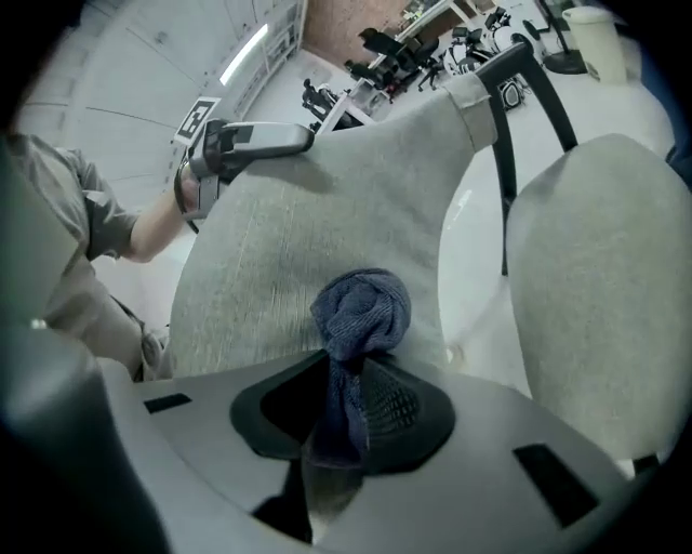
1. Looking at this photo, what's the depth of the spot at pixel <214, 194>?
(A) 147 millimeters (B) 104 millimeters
(A)
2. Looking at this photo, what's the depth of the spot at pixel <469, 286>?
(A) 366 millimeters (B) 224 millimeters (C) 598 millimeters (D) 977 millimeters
(C)
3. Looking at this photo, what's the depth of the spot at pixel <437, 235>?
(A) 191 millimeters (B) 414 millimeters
(A)
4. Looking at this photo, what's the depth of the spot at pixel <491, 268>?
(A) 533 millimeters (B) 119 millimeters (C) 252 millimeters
(A)
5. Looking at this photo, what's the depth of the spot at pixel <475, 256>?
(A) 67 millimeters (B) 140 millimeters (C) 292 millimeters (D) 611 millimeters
(D)
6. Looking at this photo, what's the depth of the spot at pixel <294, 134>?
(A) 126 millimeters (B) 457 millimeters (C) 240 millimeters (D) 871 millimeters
(A)
